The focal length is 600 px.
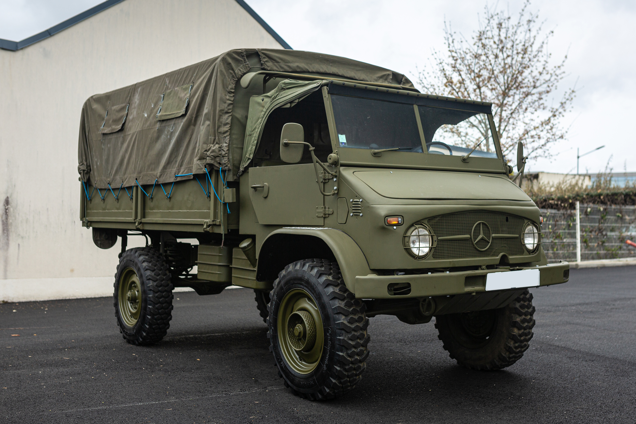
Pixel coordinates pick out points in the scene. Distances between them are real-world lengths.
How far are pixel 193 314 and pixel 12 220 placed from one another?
4201 millimetres

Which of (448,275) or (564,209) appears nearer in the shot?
(448,275)

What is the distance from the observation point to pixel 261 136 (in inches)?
231

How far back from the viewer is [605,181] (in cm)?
1998

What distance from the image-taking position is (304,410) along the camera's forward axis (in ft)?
15.0

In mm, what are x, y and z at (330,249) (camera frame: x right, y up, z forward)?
(103, -323, 5125)

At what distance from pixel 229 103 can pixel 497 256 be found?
3071 millimetres

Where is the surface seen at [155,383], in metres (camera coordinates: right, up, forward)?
(-1.47, -1.55, 5.43)

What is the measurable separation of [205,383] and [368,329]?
3.17 m

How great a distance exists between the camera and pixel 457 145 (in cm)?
574

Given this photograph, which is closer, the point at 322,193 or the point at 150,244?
the point at 322,193

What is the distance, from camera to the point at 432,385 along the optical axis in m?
5.30

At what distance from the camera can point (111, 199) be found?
8430mm

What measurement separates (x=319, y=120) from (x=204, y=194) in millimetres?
1657

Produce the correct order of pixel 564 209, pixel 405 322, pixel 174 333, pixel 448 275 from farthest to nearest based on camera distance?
pixel 564 209 → pixel 174 333 → pixel 405 322 → pixel 448 275

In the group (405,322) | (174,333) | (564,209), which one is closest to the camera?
(405,322)

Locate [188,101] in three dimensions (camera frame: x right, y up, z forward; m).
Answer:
(-1.46, 1.24, 6.77)

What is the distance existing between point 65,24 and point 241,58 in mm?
7441

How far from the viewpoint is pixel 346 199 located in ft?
15.5

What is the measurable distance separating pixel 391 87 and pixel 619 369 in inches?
140

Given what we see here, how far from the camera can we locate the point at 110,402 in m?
4.79

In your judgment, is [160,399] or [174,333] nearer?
[160,399]

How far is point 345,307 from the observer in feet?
14.9
